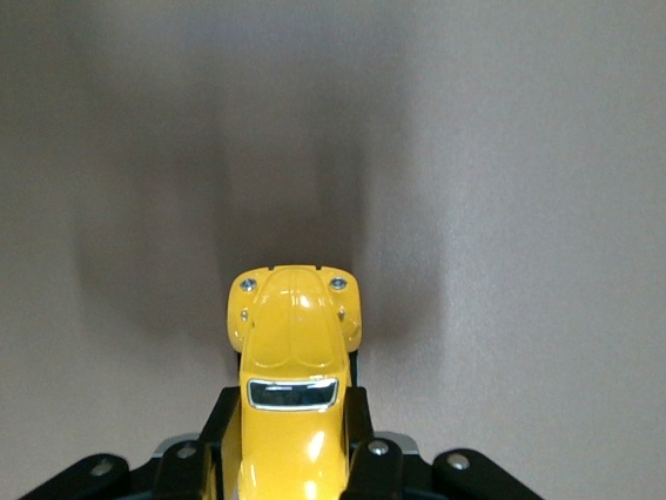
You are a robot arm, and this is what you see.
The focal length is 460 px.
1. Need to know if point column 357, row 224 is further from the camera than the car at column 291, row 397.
Yes
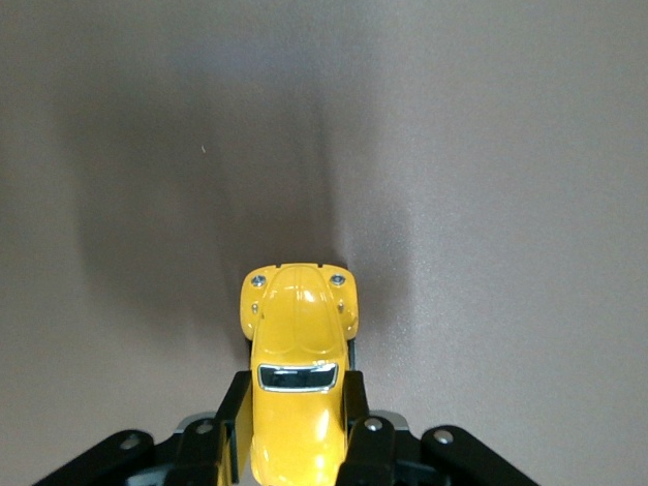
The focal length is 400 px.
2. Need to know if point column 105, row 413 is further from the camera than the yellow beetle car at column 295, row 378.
Yes
